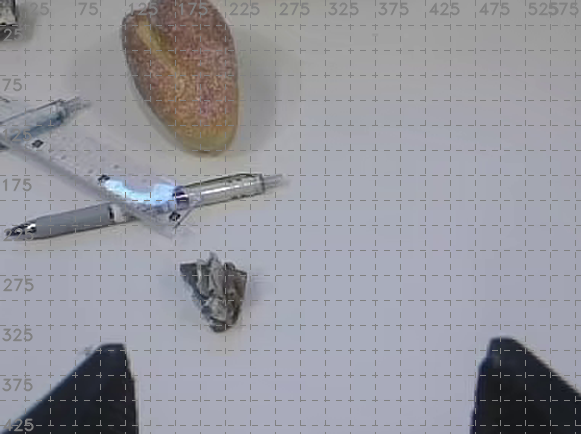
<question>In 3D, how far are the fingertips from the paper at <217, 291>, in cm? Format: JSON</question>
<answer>{"answer_cm": 24.3}</answer>
